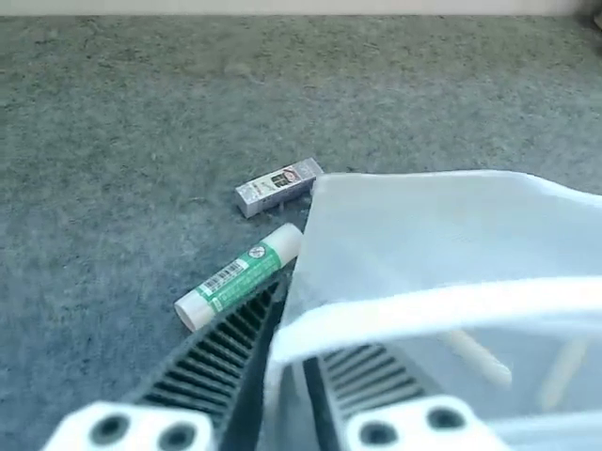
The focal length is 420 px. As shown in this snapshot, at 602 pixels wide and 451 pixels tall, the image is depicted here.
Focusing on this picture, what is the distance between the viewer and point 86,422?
0.074 meters

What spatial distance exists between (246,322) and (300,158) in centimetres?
21.1

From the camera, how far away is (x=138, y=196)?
0.875 feet

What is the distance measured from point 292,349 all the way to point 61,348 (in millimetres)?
162

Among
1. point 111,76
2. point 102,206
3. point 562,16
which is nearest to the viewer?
point 102,206

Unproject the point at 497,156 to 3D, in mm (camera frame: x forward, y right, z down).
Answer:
(353, 163, -58)

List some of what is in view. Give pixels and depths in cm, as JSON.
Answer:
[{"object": "small grey box", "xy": [279, 186], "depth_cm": 27.2}, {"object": "green glue stick", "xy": [241, 275], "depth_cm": 23.0}]

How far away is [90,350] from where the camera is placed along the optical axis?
211mm

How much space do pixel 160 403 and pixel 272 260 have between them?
0.508ft

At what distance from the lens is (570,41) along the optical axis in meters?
0.496

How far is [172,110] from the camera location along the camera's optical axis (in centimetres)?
31.6

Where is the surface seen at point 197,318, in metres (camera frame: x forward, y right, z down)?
(0.216, -0.053, 0.046)

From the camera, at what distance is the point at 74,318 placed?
21.9cm

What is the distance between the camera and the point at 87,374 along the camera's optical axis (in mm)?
205

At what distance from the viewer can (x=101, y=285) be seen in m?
0.231

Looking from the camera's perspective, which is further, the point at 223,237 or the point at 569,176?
the point at 569,176

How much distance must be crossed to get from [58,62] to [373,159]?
255 millimetres

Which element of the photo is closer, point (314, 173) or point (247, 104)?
point (314, 173)
